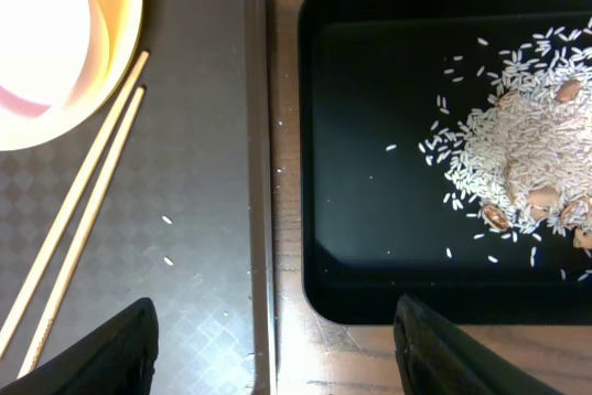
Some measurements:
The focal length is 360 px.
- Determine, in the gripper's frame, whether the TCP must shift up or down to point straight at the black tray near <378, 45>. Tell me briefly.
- The gripper should go up.
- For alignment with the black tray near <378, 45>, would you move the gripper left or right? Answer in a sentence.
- With the gripper as reference, the black tray near <378, 45> sits to the right.
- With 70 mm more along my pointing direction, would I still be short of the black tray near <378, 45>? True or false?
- true
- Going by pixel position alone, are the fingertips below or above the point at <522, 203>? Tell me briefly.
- The fingertips appear below the point at <522, 203> in the frame.
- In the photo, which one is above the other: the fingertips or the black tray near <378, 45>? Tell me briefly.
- In the photo, the black tray near <378, 45> is above the fingertips.
